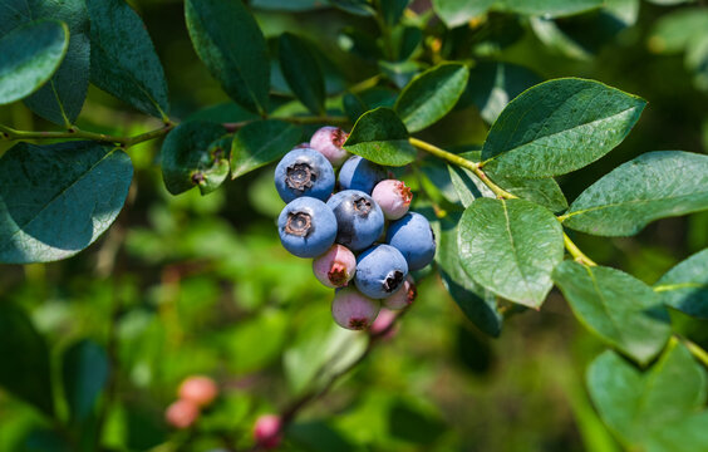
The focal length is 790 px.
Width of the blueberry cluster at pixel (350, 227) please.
~3.2 cm
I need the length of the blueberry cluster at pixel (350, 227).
~4.6 cm
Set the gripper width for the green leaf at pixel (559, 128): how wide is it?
~2.3 cm
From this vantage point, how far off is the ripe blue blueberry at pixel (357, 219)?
~18.9 cm
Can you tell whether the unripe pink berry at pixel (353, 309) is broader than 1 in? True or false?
false
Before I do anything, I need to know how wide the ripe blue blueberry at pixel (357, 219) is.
~1.4 cm
